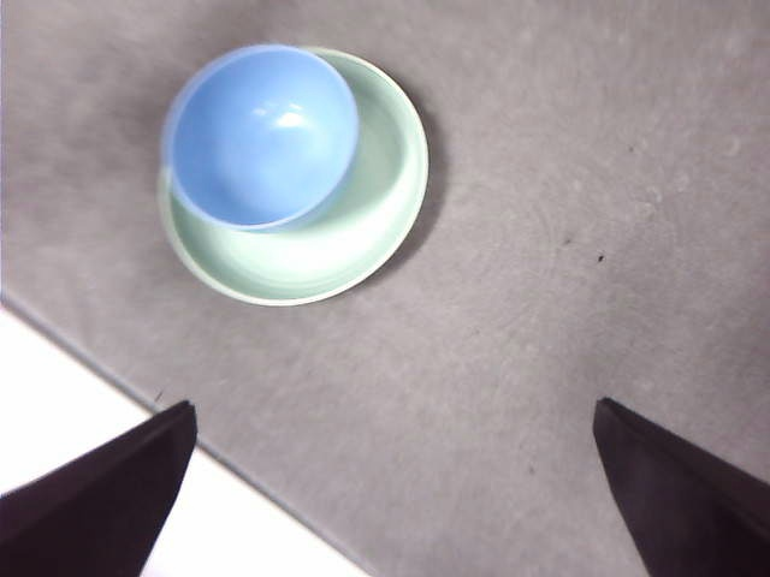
Which way is the bowl located at (x=261, y=134), left or right of the gripper jaws? left
Is the gripper going to be short of the bowl located at (x=261, y=134) even after moving 10 cm in the direction it points? yep
